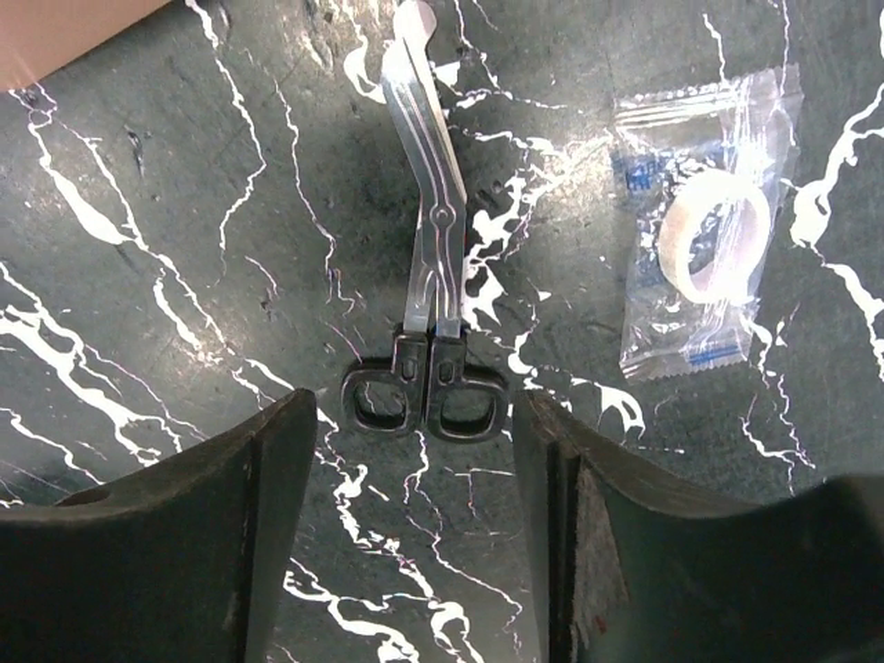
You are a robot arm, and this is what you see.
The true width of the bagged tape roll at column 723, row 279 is 0.032m.
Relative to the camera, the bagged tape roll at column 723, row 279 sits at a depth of 0.163m.
